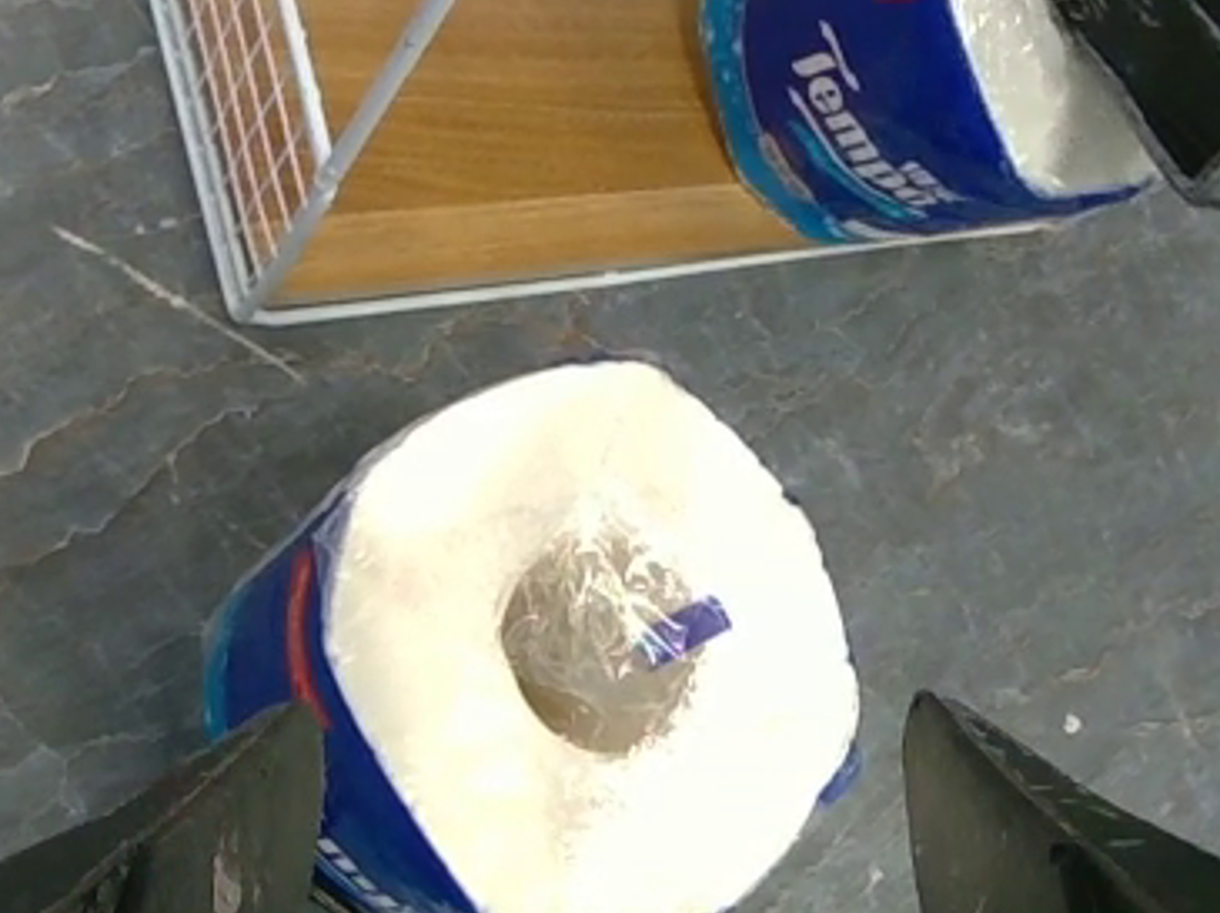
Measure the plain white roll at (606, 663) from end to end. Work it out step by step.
Actual size ≈ 10.2 cm
Endpoints: (453, 407), (743, 892)
Size in the image = sqrt((743 - 453)^2 + (892 - 407)^2) = 565 px
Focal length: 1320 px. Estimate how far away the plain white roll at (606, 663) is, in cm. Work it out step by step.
Distance = focal length * actual size / size in the image = 1320 * 10.2 / 565 = 23.8 cm
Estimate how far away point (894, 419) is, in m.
0.427
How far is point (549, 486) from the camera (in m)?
0.237
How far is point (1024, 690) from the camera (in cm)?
43.4
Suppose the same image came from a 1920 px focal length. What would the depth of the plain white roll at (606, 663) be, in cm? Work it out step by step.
Distance = focal length * actual size / size in the image = 1920 * 10.2 / 565 = 34.7 cm
